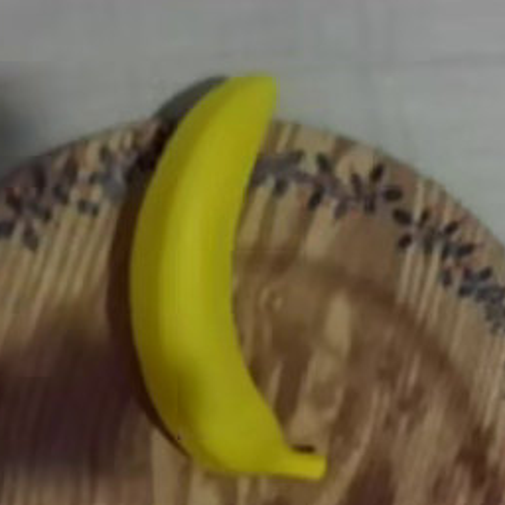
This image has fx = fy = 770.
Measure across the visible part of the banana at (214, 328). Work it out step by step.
True size ≈ 15.9 cm
Edge pixels: (182, 91), (234, 472)
Size in pixels = √((234 − 182)² + (472 − 91)²) = 385 px
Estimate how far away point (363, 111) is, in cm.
33.4
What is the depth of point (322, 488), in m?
0.32
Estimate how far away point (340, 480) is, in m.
0.32
